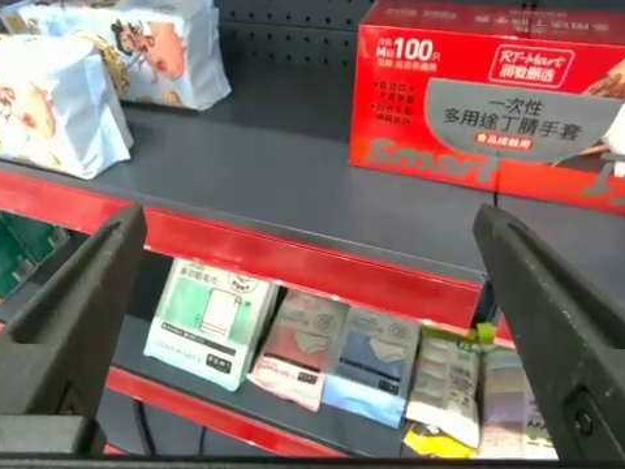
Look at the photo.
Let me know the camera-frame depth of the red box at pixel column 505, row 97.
32.5 cm
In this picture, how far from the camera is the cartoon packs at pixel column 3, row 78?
33.9 cm
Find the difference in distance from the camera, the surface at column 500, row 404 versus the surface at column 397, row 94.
28.3 cm
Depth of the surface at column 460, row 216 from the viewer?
35.5 cm
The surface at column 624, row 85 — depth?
30.1 cm
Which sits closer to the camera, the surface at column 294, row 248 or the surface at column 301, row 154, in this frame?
the surface at column 294, row 248
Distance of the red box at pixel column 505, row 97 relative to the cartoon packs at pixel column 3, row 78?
39.7 cm
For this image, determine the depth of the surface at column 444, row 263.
31.7 cm
